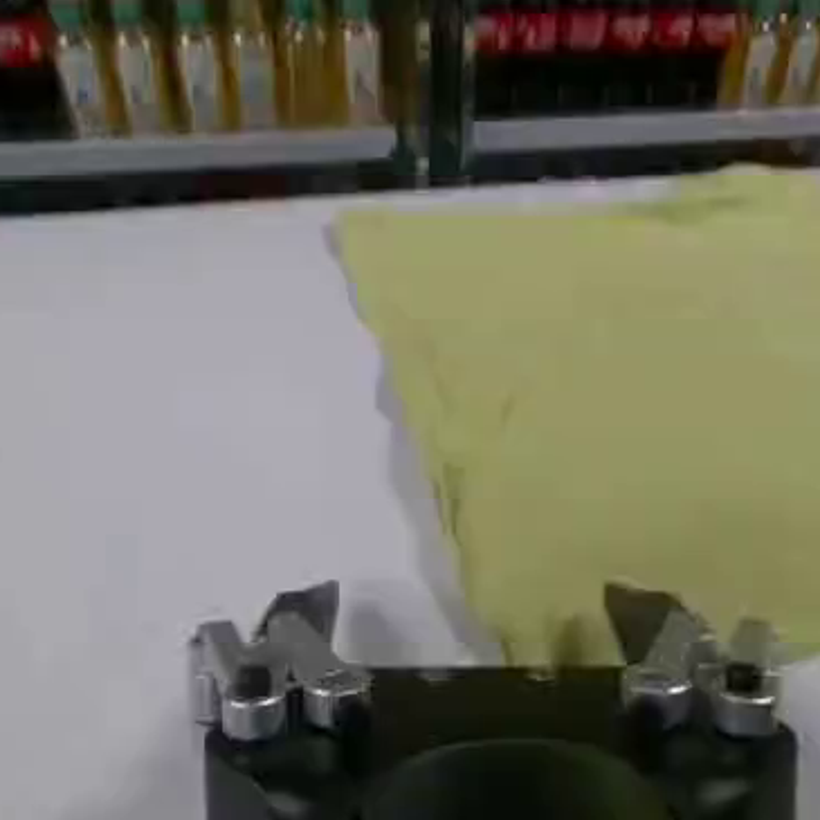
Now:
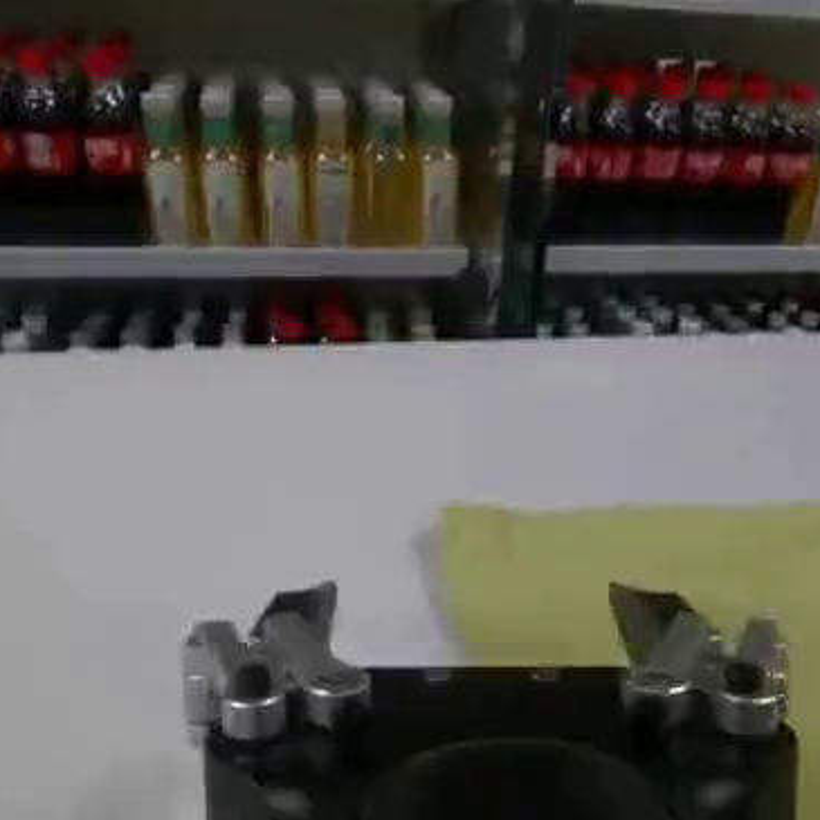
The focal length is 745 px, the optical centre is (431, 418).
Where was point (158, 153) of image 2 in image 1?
[67, 39]
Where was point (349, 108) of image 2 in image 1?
out of view
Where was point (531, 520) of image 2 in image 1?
[407, 331]
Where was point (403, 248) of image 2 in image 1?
[329, 130]
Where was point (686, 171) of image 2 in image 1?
[613, 38]
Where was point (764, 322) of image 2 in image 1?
hidden
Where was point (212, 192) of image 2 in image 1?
[127, 80]
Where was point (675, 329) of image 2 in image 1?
hidden
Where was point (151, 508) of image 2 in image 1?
[46, 339]
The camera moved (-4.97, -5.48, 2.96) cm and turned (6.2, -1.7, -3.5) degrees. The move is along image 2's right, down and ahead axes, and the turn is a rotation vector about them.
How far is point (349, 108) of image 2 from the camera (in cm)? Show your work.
Same point in image 1: out of view, so can't triangulate
Estimated depth ≈ 102.7 cm
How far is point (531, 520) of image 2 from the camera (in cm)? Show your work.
Same point in image 1: (407, 331)
Lens distortion: small
Without the rotation = (407, 331) rotated by (-6.2, 1.7, 3.5) degrees = (432, 411)
Disparity in y = 411 - 520 = -109 px
Pixels from centre = 411 - 418 = -7 px
Depth = (focal length · move down - pixels from centre · move ahead) / disparity = (745 · (-5.48) - (-7) · 2.96) / (-109) = (-4082.6 - (-20.72)) / (-109) = -4061.88 / (-109) = 37.3 cm
